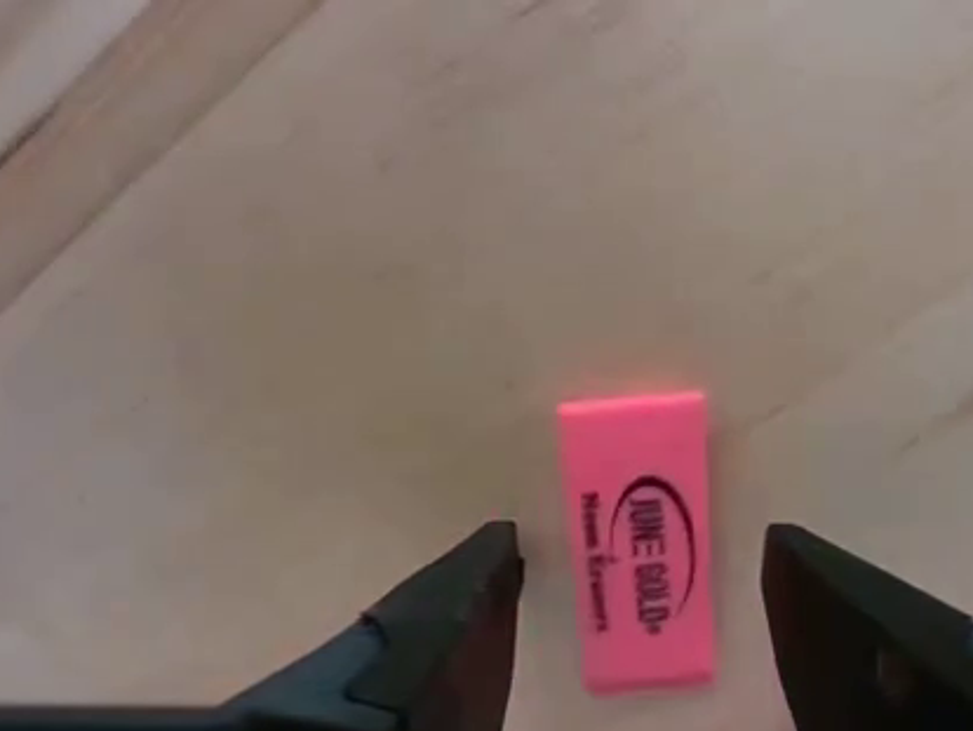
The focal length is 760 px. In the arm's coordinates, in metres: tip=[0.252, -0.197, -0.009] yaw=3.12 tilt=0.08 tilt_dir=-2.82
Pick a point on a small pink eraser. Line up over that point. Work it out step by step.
Small pink eraser: pixel (640, 541)
Spot straight below the gripper: (656, 562)
Gap right in the picture: about -0.002 m
Gap up in the picture: about 0.004 m
Picture right, in the arm's axes = (cos(yaw), sin(yaw)) = (cos(3.12), sin(3.12)) = (-1.000, 0.022)
Picture up, in the arm's axes = (-sin(yaw), cos(yaw)) = (-0.022, -1.000)
Move = gap right * picture right + gap up * picture up = -0.002 * (-1.000, 0.022) + 0.004 * (-0.022, -1.000) = (0.002, -0.004) m
Target = tip + move = (0.252, -0.197) + (0.002, -0.004) = (0.254, -0.201) m
Length of the move = sqrt(0.002^2 + (-0.004)^2) = 0.004 m
Lined up already (within 0.02 m)? 0.004 < 0.02, so yes
